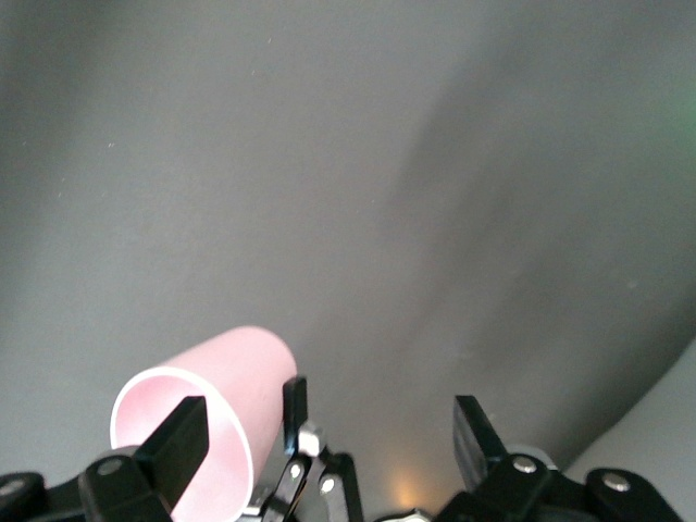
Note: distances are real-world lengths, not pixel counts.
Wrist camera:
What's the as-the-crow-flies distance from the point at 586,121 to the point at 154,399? 60.2 cm
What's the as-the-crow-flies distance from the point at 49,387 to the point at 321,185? 55.1 cm
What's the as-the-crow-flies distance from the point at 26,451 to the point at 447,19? 94.5 cm
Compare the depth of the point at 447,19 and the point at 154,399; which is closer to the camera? The point at 154,399
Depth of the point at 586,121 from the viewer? 56.3 cm
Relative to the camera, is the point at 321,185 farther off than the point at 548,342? No
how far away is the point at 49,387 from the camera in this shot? 67.3 cm
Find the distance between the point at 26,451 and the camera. 72.1 cm
